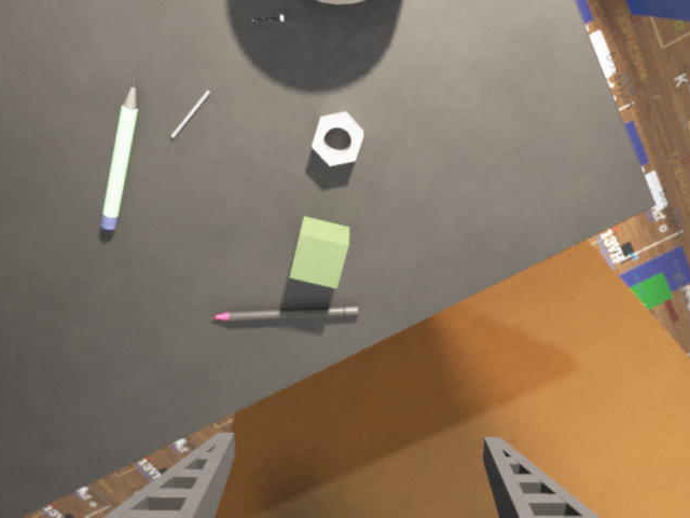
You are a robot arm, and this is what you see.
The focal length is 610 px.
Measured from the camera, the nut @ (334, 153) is 44 cm away.
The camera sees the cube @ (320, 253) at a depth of 45 cm.
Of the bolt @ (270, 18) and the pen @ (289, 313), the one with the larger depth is the pen.
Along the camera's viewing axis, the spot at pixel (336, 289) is 50 cm out.
